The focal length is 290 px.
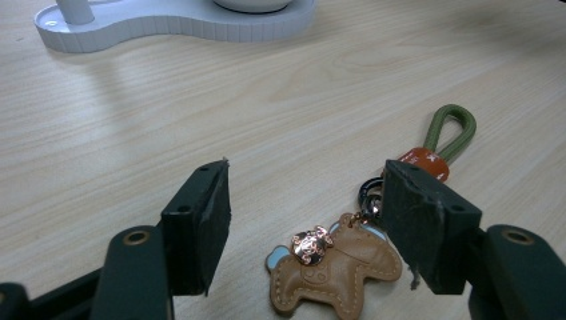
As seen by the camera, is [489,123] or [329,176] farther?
[489,123]

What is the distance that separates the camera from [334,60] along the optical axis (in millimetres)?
244

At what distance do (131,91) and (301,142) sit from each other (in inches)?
4.57

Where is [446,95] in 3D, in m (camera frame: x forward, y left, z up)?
(0.228, -0.129, 0.051)

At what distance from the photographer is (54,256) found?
0.378 ft

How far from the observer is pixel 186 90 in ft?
0.643

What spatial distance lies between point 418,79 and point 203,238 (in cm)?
23.0

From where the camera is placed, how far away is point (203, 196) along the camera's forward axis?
75mm

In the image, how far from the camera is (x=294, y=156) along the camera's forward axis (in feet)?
0.545

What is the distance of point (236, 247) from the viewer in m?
0.127

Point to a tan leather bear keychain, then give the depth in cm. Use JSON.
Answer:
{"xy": [334, 266], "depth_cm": 12.1}

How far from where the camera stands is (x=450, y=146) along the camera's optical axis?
0.180m

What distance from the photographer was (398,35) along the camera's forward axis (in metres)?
0.292

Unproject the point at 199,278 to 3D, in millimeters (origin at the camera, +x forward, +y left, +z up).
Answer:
(70, 20, -29)

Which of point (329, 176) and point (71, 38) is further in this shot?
point (71, 38)

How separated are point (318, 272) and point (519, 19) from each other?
17.33 inches

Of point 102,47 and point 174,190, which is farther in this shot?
point 102,47

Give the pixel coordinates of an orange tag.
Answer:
(422, 162)

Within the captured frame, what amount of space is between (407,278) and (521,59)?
29.0 cm
